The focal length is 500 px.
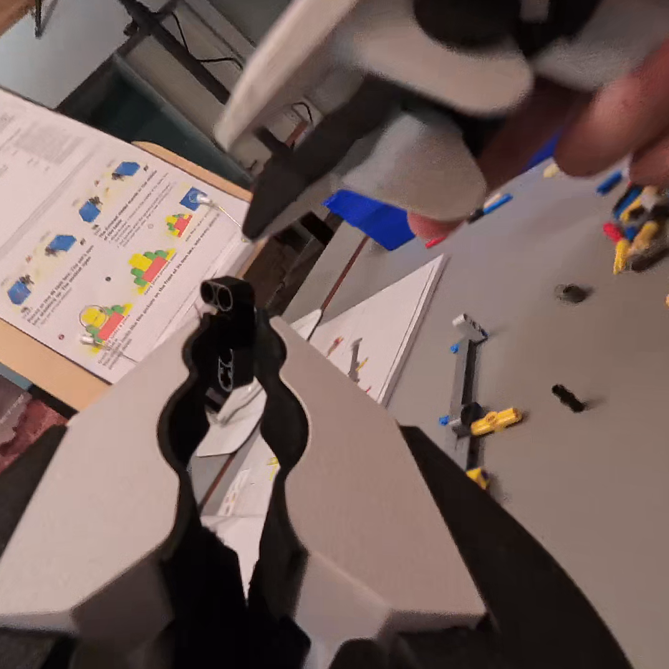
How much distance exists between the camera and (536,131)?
0.626 ft

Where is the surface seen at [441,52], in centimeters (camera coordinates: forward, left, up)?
(14.0, -2.3, 6.9)

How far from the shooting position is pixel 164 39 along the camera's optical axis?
815mm

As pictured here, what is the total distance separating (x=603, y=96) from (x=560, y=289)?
0.153 meters

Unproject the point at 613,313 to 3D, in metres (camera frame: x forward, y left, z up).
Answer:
(0.277, -0.128, 0.007)

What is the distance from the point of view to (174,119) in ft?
15.072

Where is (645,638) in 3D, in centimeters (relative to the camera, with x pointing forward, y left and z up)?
(16.4, -9.0, -9.2)

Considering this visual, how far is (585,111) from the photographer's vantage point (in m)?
0.174

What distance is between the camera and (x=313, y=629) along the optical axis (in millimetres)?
69

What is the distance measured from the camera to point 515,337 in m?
0.321

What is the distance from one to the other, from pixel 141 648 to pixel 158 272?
53.7cm

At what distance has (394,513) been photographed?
0.079 metres

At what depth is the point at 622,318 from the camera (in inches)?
10.65

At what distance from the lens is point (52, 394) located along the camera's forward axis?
472 mm
